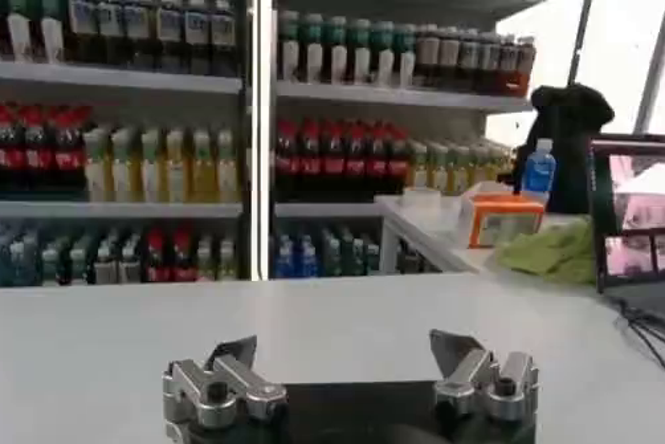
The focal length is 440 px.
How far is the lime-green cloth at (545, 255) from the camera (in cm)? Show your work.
Physical size ≈ 8.5 cm
Opposite edges: (545, 228), (545, 278)
Size in pixels = 278 - 228 = 50 px
Depth = focal length · physical size / size in pixels = 440 · 8.5 / 50 = 74.8 cm
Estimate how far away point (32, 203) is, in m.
1.176
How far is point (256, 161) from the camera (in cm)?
117.7
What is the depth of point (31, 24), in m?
1.111
